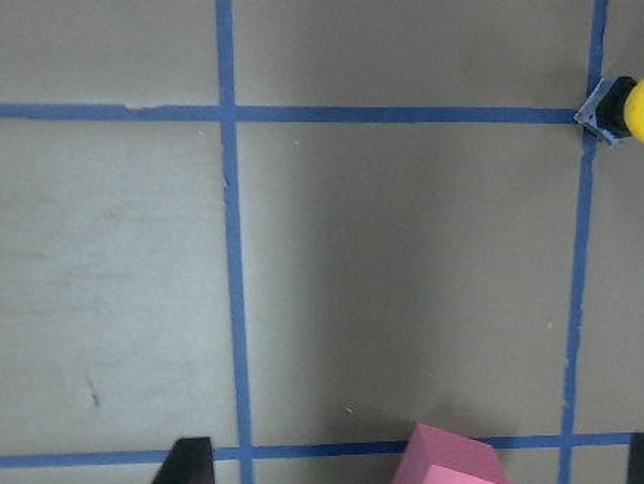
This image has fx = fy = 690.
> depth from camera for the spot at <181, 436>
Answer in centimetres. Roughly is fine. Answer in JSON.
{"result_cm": 49}
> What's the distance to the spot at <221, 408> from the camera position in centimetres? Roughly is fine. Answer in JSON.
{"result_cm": 49}
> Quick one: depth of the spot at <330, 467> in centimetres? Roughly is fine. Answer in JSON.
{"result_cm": 50}
